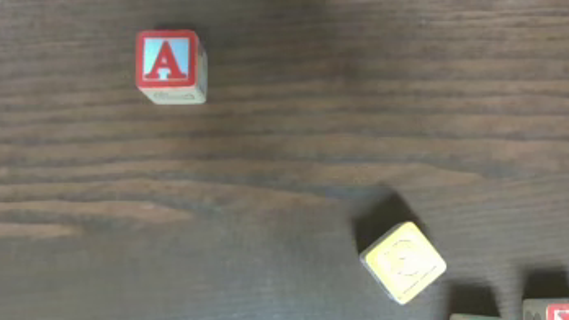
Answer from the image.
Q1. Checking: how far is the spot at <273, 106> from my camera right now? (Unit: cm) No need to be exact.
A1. 30 cm.

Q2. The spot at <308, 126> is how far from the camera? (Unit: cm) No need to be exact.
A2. 30 cm.

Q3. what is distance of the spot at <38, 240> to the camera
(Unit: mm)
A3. 292 mm.

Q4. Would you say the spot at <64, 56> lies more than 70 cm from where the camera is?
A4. No.

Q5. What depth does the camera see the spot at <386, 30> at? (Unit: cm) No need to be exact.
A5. 31 cm.

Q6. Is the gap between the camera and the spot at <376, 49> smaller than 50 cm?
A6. Yes.

